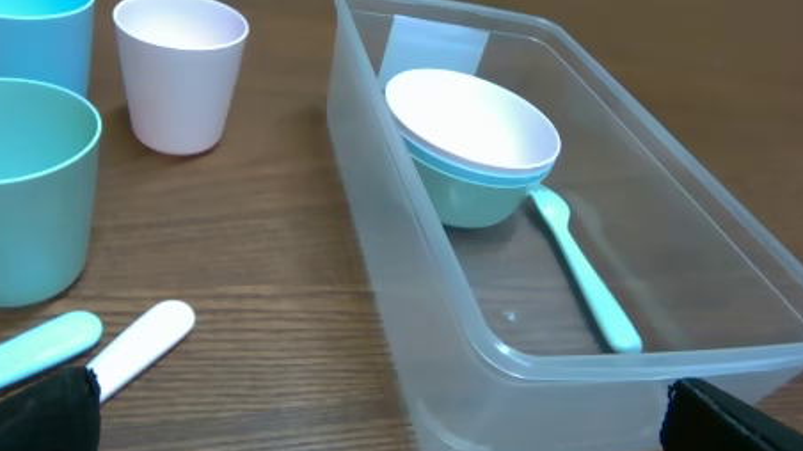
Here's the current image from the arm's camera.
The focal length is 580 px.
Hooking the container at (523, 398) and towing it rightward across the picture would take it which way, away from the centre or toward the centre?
away from the centre
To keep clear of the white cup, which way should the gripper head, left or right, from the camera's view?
right
